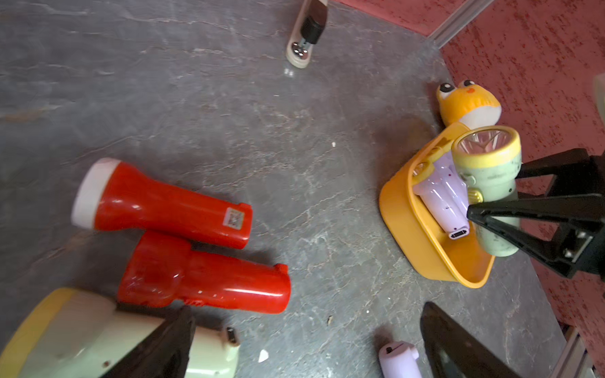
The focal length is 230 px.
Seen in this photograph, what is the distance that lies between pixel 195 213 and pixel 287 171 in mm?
118

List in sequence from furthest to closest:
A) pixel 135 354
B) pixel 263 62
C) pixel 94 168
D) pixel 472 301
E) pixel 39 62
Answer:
pixel 472 301 > pixel 263 62 > pixel 39 62 > pixel 94 168 > pixel 135 354

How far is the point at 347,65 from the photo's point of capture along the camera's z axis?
38.9 cm

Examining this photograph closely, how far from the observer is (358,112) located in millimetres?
367

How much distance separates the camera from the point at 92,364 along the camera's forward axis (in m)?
0.13

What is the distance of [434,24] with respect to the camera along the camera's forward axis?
23.70 inches

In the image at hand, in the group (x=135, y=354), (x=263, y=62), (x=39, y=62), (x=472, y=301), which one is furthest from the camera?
(x=472, y=301)

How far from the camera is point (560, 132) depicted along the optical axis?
1.547 ft

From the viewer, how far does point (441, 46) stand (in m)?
0.65

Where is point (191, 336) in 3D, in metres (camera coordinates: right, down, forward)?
(-0.045, 0.056, 0.095)

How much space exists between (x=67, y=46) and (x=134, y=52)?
0.05 meters

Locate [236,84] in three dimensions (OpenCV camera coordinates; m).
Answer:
(-0.079, -0.118, 0.275)

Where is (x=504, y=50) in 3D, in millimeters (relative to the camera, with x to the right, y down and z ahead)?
(486, -311, 534)

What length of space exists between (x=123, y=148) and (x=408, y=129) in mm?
420

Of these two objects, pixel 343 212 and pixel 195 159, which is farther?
pixel 343 212

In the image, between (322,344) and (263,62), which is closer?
(322,344)

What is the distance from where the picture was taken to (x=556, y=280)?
506mm

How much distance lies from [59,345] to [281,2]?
0.44 metres

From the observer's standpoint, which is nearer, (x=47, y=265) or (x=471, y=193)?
(x=47, y=265)

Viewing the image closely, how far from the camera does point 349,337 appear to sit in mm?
246

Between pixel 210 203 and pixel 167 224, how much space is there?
0.111ft

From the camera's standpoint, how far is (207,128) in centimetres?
24.3

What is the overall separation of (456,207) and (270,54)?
0.34 metres
